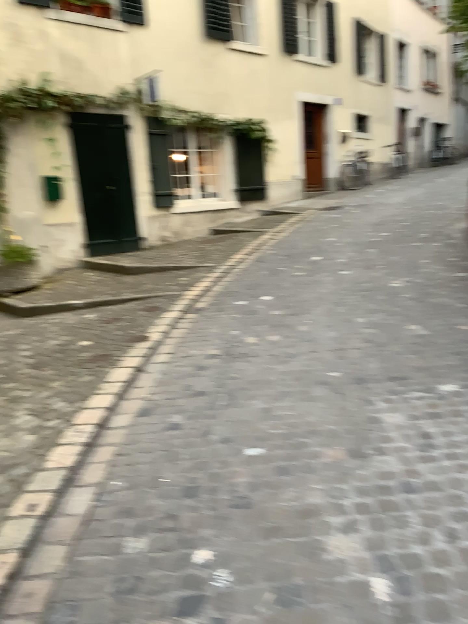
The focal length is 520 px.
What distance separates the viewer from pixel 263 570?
179 centimetres

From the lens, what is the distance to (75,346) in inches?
175

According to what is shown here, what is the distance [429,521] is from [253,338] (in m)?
2.41

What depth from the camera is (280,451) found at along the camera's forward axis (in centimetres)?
253

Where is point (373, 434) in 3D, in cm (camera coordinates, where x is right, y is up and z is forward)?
(68, -61, 259)

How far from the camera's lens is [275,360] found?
3713mm

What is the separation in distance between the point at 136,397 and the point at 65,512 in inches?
45.5

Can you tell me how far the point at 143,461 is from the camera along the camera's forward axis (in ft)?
8.50

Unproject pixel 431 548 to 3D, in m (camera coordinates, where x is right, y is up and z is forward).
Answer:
(0.68, -0.82, 1.80)

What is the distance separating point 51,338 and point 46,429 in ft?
6.10

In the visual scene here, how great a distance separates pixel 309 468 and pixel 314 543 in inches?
19.3

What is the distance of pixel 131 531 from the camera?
2.07 metres

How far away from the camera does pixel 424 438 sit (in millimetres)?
2498

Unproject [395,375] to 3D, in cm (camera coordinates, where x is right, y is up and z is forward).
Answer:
(99, -40, 324)

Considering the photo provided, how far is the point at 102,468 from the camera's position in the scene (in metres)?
2.55

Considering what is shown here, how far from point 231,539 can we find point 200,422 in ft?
3.35

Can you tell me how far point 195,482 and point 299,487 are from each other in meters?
0.47

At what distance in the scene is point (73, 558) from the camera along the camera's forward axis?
6.42 ft
